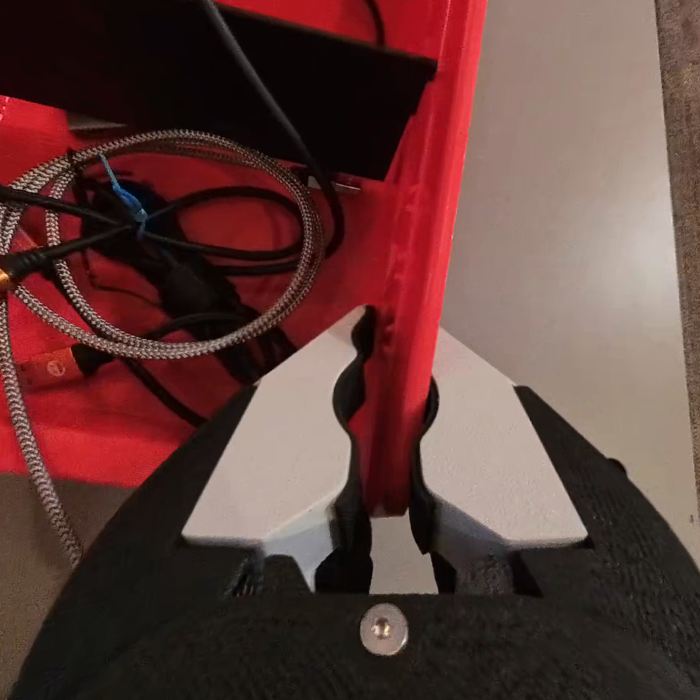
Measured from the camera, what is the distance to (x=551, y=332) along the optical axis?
0.20 m

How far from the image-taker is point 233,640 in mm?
51

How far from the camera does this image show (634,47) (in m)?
0.23

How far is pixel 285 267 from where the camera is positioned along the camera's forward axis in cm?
19.2

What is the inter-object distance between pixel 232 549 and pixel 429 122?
125 millimetres

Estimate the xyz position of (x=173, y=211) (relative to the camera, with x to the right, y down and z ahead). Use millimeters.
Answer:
(-78, -63, 194)

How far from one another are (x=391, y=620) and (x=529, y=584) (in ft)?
0.07

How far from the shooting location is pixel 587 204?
215mm

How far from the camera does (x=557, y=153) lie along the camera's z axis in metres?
0.22

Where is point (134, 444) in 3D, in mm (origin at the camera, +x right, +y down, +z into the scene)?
(-71, 31, 145)

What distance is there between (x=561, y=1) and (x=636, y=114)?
84 mm

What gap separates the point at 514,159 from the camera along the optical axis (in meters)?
0.22

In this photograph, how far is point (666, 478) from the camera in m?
0.19

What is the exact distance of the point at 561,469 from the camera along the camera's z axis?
0.236ft

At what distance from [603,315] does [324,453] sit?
0.631 ft

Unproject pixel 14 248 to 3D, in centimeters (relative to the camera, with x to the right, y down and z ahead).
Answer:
(-13.7, -4.2, 18.3)
